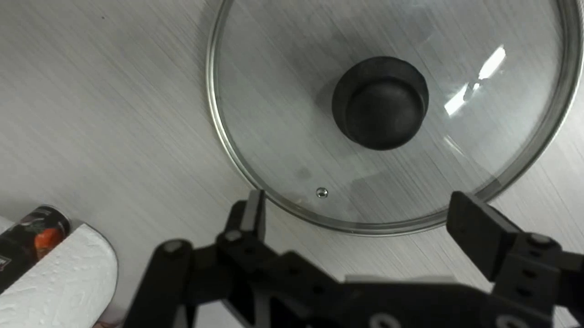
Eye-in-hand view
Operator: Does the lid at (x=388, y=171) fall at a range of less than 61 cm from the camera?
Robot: Yes.
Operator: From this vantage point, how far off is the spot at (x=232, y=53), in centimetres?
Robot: 24.7 cm.
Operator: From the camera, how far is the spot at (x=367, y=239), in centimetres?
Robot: 30.6 cm.
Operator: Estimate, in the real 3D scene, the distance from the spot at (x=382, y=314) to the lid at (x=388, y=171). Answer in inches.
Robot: 8.1 in.
